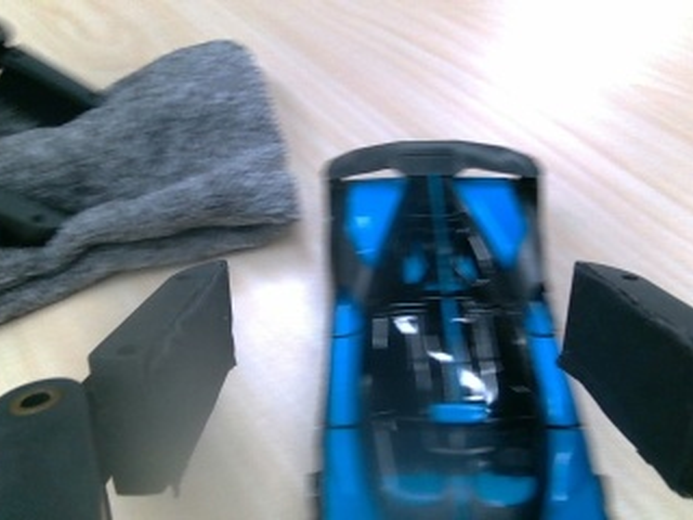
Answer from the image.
Operator: So which is further, the blue toy car at x=440, y=358 or the surface at x=87, y=189? Tell me briefly.
Robot: The farther one is the surface at x=87, y=189.
Operator: distance from the blue toy car at x=440, y=358 to the surface at x=113, y=447? Give it in metres. Tell me briefly.
Robot: approx 0.077m
Operator: How far is the surface at x=113, y=447 from me, looking through this camera? Give it in metres. Tell me briefly.
Robot: I'd estimate 0.064m.
Operator: Out of the surface at x=89, y=50 and the surface at x=564, y=293, which is closer in? Tell me briefly.
Robot: The surface at x=564, y=293, it seems.
Operator: depth of the surface at x=289, y=63
Give it in metres. Tell me briefly.
Robot: 0.238m from the camera.
Operator: Who is nearer to the camera, the surface at x=382, y=159 or the surface at x=639, y=412? Tell me briefly.
Robot: The surface at x=639, y=412, by the look of it.
Operator: What's the spatial distance between the surface at x=87, y=189 and the surface at x=89, y=50? Give it in metres. Tell me briefly.
Robot: Just about 0.134m.
